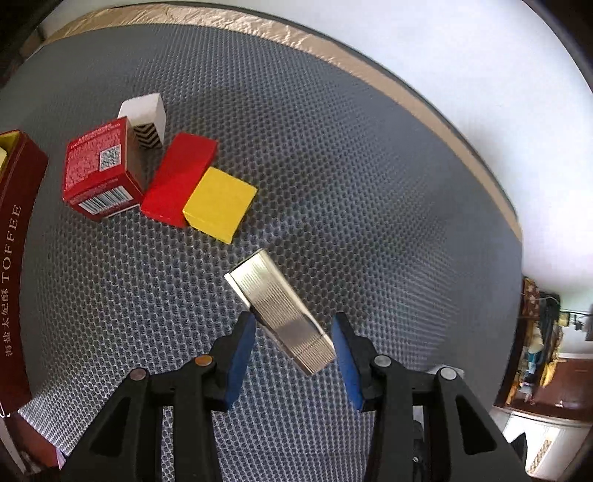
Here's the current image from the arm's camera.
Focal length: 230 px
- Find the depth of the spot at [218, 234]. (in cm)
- 13.8 cm
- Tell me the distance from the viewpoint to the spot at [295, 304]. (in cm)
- 13.5 cm
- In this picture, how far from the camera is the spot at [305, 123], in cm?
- 17.8 cm
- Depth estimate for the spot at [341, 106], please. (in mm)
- 189 mm
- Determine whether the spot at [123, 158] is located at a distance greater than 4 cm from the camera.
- yes
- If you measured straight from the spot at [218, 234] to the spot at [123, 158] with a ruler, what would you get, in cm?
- 7.9 cm
